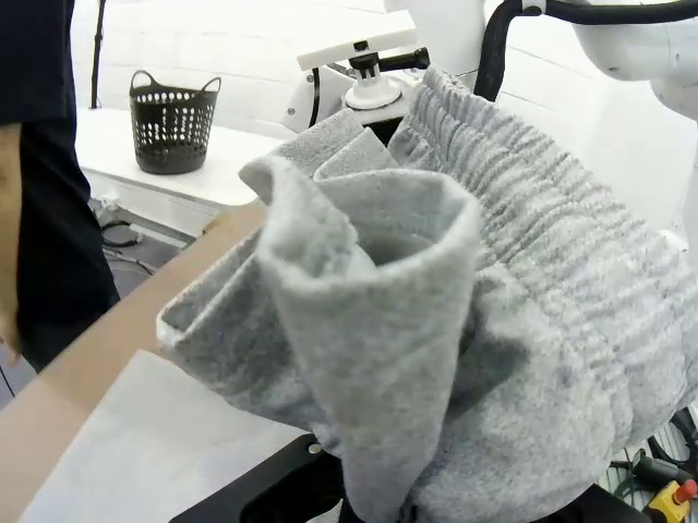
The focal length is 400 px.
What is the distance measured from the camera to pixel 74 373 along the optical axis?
36.9 centimetres

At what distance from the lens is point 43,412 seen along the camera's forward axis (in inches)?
12.34

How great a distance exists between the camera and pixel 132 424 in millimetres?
343

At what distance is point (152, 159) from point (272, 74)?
934mm

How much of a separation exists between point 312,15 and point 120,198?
1.53 metres

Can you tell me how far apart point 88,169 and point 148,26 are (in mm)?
1211

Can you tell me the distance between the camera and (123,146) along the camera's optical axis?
3.284 feet

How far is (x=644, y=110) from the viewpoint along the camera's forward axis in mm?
1164

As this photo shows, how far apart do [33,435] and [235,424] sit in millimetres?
229

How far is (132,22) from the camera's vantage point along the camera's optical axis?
60.61 inches

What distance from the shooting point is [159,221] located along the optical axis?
6.663 ft

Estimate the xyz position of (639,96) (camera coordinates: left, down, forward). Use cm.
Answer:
(-115.9, -67.5, 114.5)

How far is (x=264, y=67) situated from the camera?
1551mm

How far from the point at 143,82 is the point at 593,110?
2.11m

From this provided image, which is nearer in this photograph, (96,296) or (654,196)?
(96,296)

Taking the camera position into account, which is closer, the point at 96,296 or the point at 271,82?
the point at 96,296

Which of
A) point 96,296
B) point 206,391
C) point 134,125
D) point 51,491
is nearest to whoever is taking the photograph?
point 51,491

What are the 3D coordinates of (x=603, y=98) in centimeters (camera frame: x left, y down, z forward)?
(-100.1, -65.6, 120.8)

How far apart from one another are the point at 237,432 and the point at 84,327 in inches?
13.01

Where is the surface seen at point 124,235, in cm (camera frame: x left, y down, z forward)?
(127.2, -17.5, 200.3)

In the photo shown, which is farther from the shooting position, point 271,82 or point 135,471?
point 271,82

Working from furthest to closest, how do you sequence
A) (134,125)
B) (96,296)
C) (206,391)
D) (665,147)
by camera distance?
(665,147), (134,125), (96,296), (206,391)

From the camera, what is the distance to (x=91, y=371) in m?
0.38
